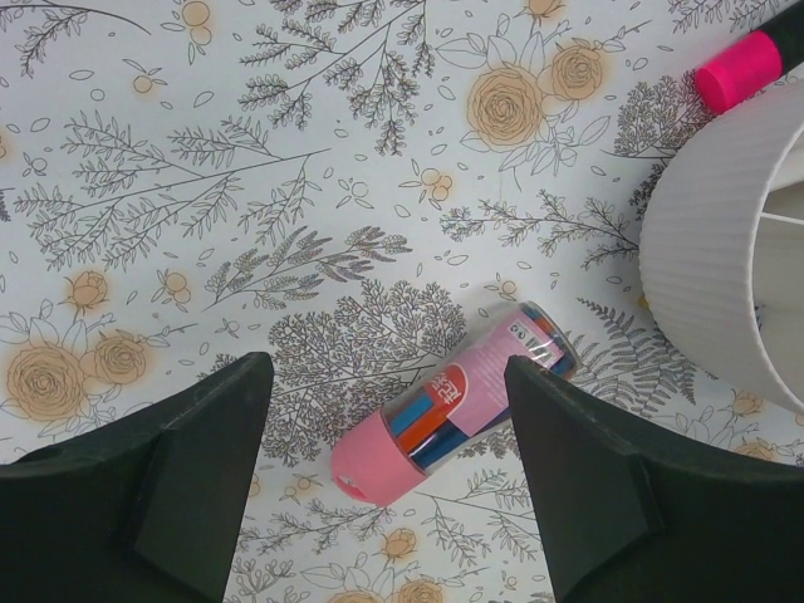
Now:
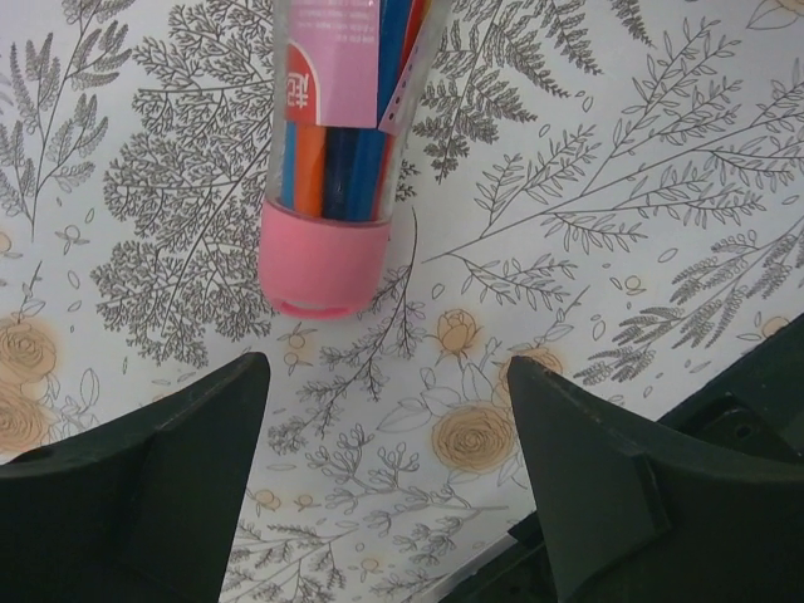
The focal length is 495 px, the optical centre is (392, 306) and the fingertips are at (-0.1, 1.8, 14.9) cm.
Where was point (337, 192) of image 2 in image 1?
[424, 447]
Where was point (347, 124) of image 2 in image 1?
[458, 427]
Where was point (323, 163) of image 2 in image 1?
[431, 432]
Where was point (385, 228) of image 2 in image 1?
[426, 475]
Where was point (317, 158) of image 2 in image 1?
[431, 428]
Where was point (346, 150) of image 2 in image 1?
[447, 434]
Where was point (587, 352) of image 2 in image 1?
out of view
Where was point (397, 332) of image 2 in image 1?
[367, 520]
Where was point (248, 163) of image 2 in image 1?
[370, 373]
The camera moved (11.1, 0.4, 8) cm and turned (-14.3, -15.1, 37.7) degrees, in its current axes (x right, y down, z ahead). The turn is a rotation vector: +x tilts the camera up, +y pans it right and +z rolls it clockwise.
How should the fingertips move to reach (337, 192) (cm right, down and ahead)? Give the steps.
In image 1: (424, 447)
Lens distortion: small
Without the rotation = (424, 447) rotated by (14.3, 15.1, -37.7) degrees = (593, 240)
Parallax in x = 593 - 337 = 256 px
Pixels from centre = 593 - 392 = 201 px
Depth = (focal length * move right - pixels from centre * move ahead) / parallax = (495 * 11.1 - 201 * 8) / 256 = (5494.5 - 1608) / 256 = 3886.5 / 256 = 15.2 cm
Right of the camera = (x - centre x) * depth / focal length = (337 - 392) * 15.2 / 495 = -1.7 cm
Down from the camera = (y - centre y) * depth / focal length = (192 - 306) * 15.2 / 495 = -3.5 cm
Offset = (right, down, depth) - fingertips = (-1.7, -3.5, 15.2) - (-0.1, 1.8, 14.9) = (-1.6, -5.3, 0.3) cm
Between the fingers? no
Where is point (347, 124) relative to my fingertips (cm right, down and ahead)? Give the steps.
In image 1: (458, 427)
Lens distortion: small
Without the rotation = (458, 427) rotated by (14.3, 15.1, -37.7) degrees = (614, 200)
Parallax in x = 614 - 347 = 267 px
Pixels from centre = 614 - 392 = 222 px
Depth = (focal length * move right - pixels from centre * move ahead) / parallax = (495 * 11.1 - 222 * 8) / 267 = (5494.5 - 1776) / 267 = 3718.5 / 267 = 13.9 cm
Right of the camera = (x - centre x) * depth / focal length = (347 - 392) * 13.9 / 495 = -1.3 cm
Down from the camera = (y - centre y) * depth / focal length = (124 - 306) * 13.9 / 495 = -5.1 cm
Offset = (right, down, depth) - fingertips = (-1.3, -5.1, 13.9) - (-0.1, 1.8, 14.9) = (-1.2, -6.9, -1.0) cm
Between the fingers? no
